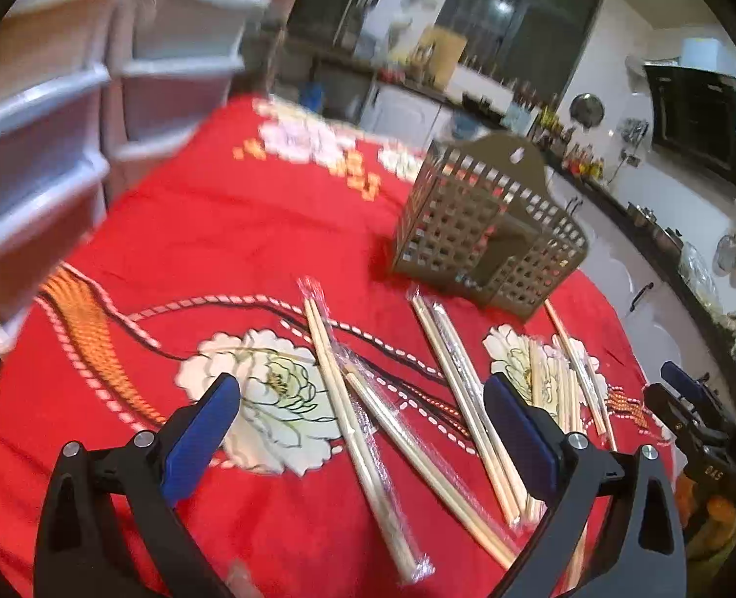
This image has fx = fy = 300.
viewer distance to the spot at pixel (601, 159) ... 160.4 centimetres
the spot at pixel (308, 288) distance from viewpoint ... 22.7 centimetres
d(the spot at pixel (578, 319), the spot at pixel (421, 139)) ... 161.6 centimetres
the spot at pixel (578, 319)/the spot at pixel (421, 139) farther from lens ... the spot at pixel (421, 139)
distant one of the spot at pixel (341, 69), the spot at pixel (466, 212) ... the spot at pixel (341, 69)
the spot at pixel (398, 330) camera range ... 23.0 centimetres
est. distance the spot at pixel (308, 288) to the spot at pixel (398, 330) ... 7.5 centimetres
Distance (the spot at pixel (341, 69), the spot at pixel (466, 212)) ... 177.4 centimetres
